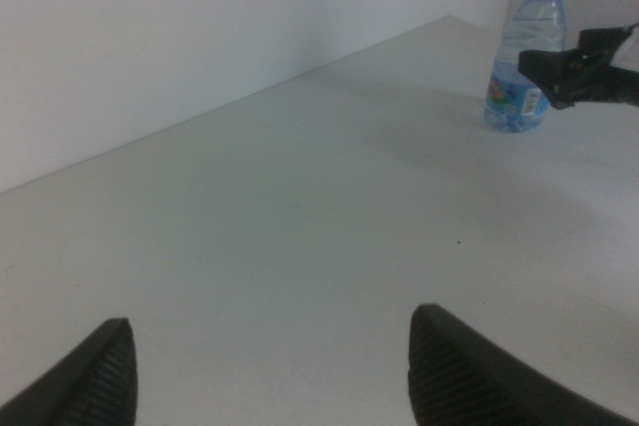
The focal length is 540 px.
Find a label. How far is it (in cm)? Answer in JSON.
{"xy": [513, 100], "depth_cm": 57.3}
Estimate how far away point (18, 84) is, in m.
0.546
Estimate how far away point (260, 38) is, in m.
0.675
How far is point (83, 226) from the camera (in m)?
0.544
